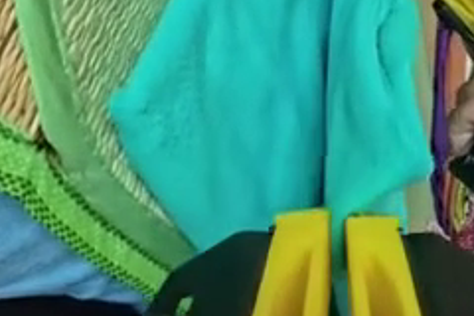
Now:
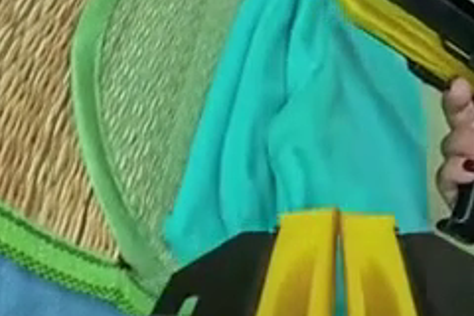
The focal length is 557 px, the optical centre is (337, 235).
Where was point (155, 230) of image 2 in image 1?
[96, 101]
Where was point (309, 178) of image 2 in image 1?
[299, 79]
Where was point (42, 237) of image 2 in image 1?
out of view
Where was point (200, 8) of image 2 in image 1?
out of view
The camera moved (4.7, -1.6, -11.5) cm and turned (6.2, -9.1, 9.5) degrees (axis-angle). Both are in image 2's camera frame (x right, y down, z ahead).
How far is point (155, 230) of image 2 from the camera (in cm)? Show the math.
Same point in image 1: (96, 101)
Lens distortion: too large to triangulate
Estimated depth ≈ 39.0 cm
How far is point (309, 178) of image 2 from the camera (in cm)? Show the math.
Same point in image 1: (299, 79)
Lens distortion: small
With the camera's turn undone = (299, 79) rotated by (-6.2, 9.1, -9.5) degrees = (367, 143)
Disparity in x = 367 - 309 = 58 px
Pixels from centre = 367 - 337 = 30 px
Depth = (focal length * move right - pixels from centre * move ahead) / disparity = (557 * 4.7 - 30 * (-11.5)) / 58 = (2617.9 - (-345)) / 58 = 2962.9 / 58 = 51.1 cm
